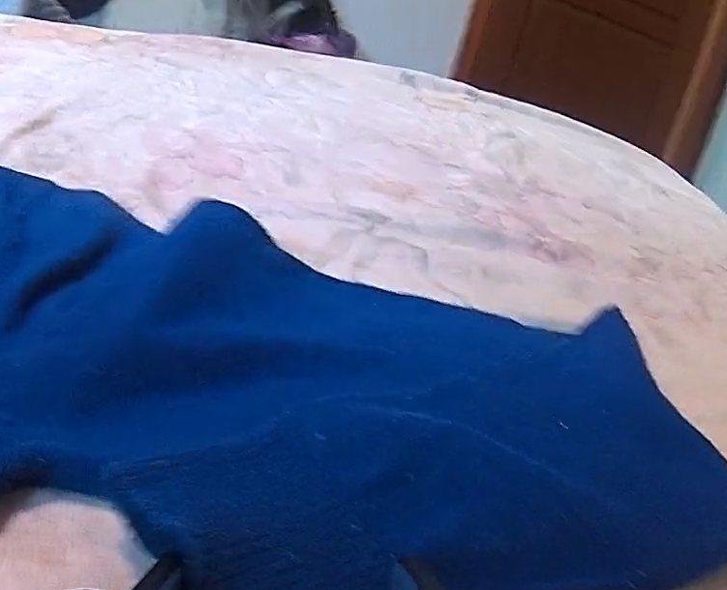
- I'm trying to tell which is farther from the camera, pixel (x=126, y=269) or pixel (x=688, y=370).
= pixel (x=688, y=370)
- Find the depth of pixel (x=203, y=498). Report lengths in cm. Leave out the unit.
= 15.9
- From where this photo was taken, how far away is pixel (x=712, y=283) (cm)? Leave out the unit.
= 41.6
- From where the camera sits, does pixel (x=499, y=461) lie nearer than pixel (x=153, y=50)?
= yes
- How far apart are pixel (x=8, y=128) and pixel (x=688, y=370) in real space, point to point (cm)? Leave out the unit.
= 37.9
